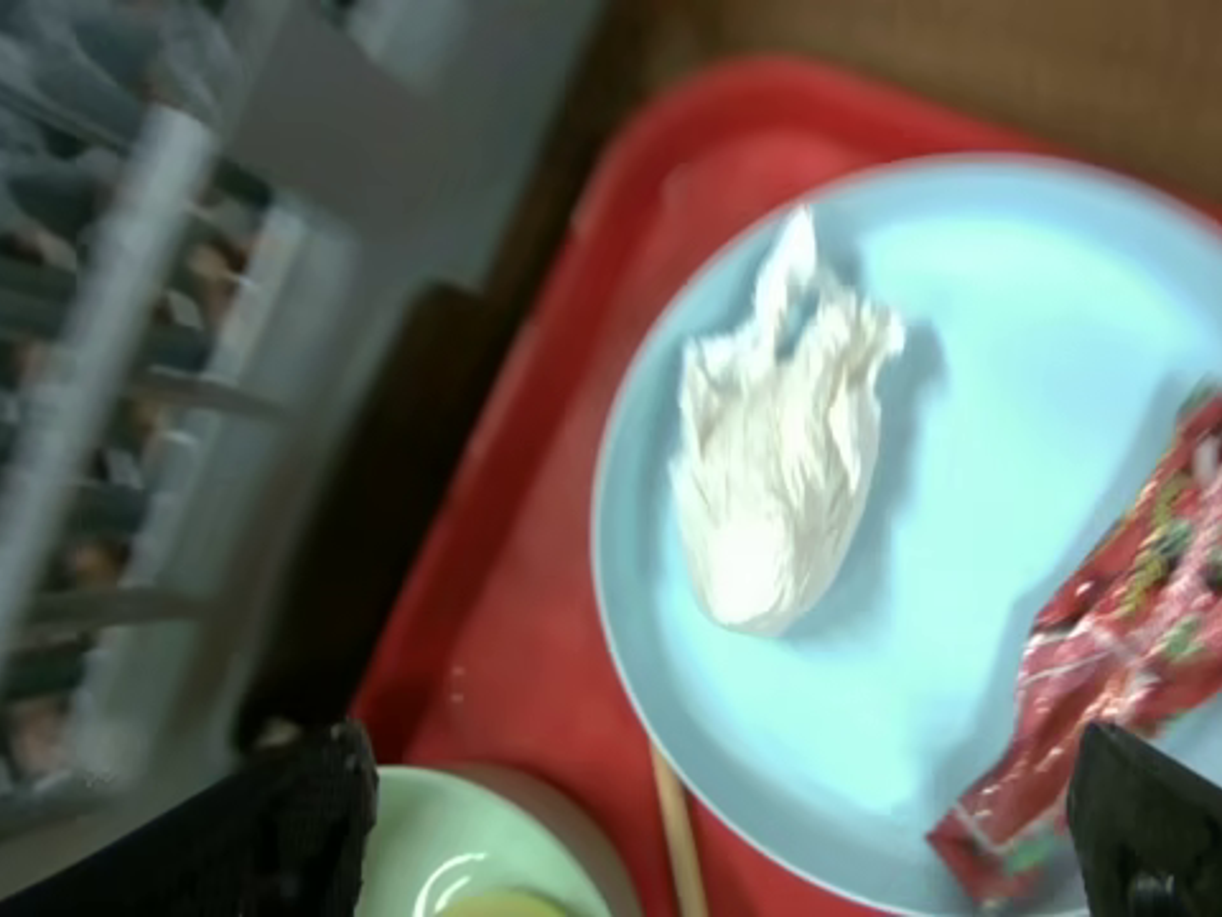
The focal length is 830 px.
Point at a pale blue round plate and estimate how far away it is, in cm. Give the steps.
Location: (1080, 296)
Endpoints: (679, 771), (1171, 200)
Size in pixels = sqrt((1171 - 679)^2 + (771 - 200)^2) = 754 px
Real size ≈ 18.7 cm
Depth = focal length * real size / size in pixels = 830 * 18.7 / 754 = 20.6 cm
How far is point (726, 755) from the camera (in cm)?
22.1
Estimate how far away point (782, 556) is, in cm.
21.9
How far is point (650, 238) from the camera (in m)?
0.240
